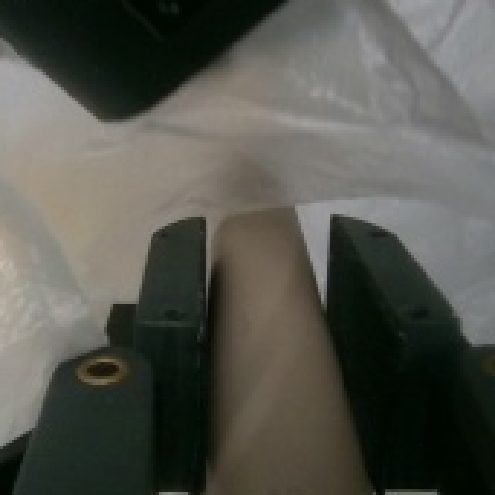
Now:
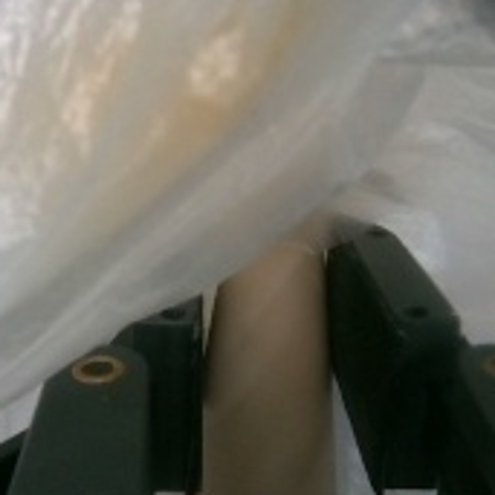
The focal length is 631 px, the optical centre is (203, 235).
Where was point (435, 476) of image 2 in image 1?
on the gripper
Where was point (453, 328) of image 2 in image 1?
on the gripper
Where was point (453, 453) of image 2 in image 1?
on the gripper
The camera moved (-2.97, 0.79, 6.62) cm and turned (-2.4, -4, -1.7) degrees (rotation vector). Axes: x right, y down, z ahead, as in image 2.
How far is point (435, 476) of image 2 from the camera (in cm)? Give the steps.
Same point in image 1: it moves with the camera, so can't triangulate
Depth by eye: about 7.5 cm
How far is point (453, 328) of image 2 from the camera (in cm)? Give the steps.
Same point in image 1: it moves with the camera, so can't triangulate
Depth by eye: about 7.4 cm
